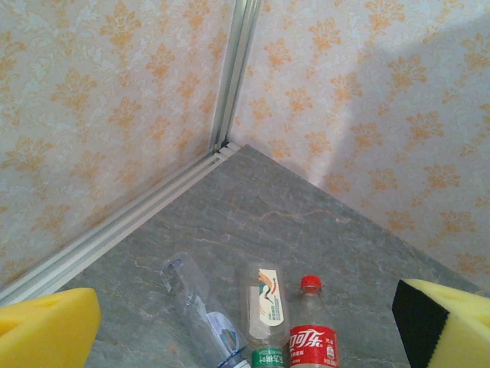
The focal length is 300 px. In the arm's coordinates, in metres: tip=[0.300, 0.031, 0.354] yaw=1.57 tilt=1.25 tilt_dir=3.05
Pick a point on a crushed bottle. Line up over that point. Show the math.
Crushed bottle: pixel (200, 310)
Spot straight below the gripper: below the picture
Error right in the picture ≈ 0.017 m
Error up in the picture ≈ 0.114 m
Picture right, in the arm's axes = (cos(yaw), sin(yaw)) = (cos(1.57), sin(1.57)) = (0.001, 1.000)
Picture up, in the arm's axes = (-sin(yaw), cos(yaw)) = (-1.000, 0.001)
Move = error right × picture right + error up × picture up = 0.017 × (0.001, 1.000) + 0.114 × (-1.000, 0.001) = (-0.114, 0.017) m
Goal = tip + move = (0.300, 0.031) + (-0.114, 0.017) = (0.186, 0.048) m
Length of the move = √((-0.114)² + 0.017²) = 0.115 m
Lined up before the move (within 0.02 m)? 0.115 ≥ 0.02, so no
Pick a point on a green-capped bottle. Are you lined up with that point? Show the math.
Green-capped bottle: pixel (262, 307)
Spot straight below the gripper: below the picture
Error right in the picture ≈ 0.096 m
Error up in the picture ≈ 0.122 m
Picture right, in the arm's axes = (cos(yaw), sin(yaw)) = (cos(1.57), sin(1.57)) = (0.001, 1.000)
Picture up, in the arm's axes = (-sin(yaw), cos(yaw)) = (-1.000, 0.001)
Move = error right × picture right + error up × picture up = 0.096 × (0.001, 1.000) + 0.122 × (-1.000, 0.001) = (-0.122, 0.096) m
Goal = tip + move = (0.300, 0.031) + (-0.122, 0.096) = (0.178, 0.127) m
Length of the move = √((-0.122)² + 0.096²) = 0.155 m
Lined up (within 0.02 m)? 0.155 ≥ 0.02, so no
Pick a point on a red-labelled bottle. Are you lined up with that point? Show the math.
Red-labelled bottle: pixel (312, 341)
Spot straight below the gripper: below the picture
Error right in the picture ≈ 0.158 m
Error up in the picture ≈ 0.084 m
Picture right, in the arm's axes = (cos(yaw), sin(yaw)) = (cos(1.57), sin(1.57)) = (0.001, 1.000)
Picture up, in the arm's axes = (-sin(yaw), cos(yaw)) = (-1.000, 0.001)
Move = error right × picture right + error up × picture up = 0.158 × (0.001, 1.000) + 0.084 × (-1.000, 0.001) = (-0.084, 0.158) m
Goal = tip + move = (0.300, 0.031) + (-0.084, 0.158) = (0.216, 0.189) m
Length of the move = √((-0.084)² + 0.158²) = 0.179 m
Lined up (within 0.02 m)? 0.179 ≥ 0.02, so no
